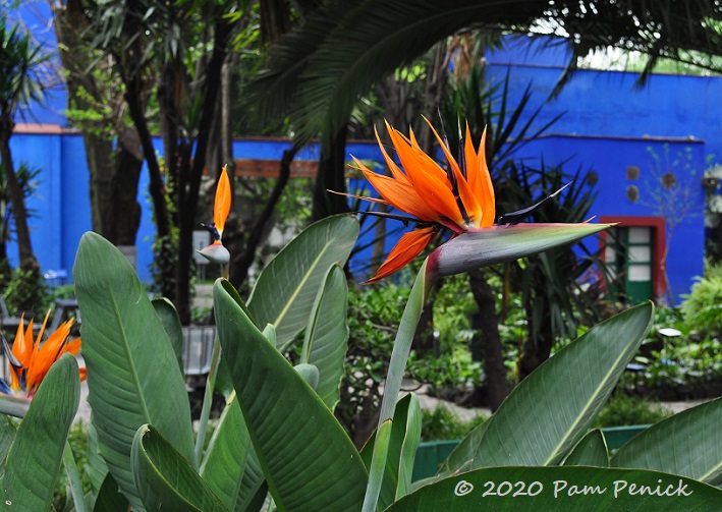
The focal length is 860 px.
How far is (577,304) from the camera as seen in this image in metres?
4.73

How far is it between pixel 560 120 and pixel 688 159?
2557mm

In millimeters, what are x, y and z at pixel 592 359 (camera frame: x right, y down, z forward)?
(368, 165, 1363)

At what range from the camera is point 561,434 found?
53.7 inches

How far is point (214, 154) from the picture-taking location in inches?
522

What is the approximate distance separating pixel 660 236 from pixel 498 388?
1220cm

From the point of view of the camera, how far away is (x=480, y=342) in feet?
26.9

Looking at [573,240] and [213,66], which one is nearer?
[573,240]

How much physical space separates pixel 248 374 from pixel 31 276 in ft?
42.6

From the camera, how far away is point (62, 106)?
18.1m

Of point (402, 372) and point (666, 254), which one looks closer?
point (402, 372)

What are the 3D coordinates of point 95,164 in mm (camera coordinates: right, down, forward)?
(-4113, -1418, 13250)

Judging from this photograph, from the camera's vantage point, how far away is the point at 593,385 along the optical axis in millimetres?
1355

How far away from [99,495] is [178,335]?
0.32 m

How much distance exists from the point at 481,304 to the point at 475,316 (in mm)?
5969

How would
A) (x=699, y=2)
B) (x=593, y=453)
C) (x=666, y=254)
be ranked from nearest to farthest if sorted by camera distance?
(x=593, y=453) → (x=699, y=2) → (x=666, y=254)

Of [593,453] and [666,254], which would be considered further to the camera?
[666,254]

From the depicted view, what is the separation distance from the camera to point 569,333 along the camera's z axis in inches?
187

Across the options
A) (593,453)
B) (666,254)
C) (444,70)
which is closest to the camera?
(593,453)

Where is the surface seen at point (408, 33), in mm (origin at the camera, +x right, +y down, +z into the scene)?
(272, -1270, 4875)

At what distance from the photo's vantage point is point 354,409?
14.6 ft

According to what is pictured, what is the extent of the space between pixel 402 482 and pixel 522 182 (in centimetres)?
408

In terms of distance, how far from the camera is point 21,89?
36.3 ft
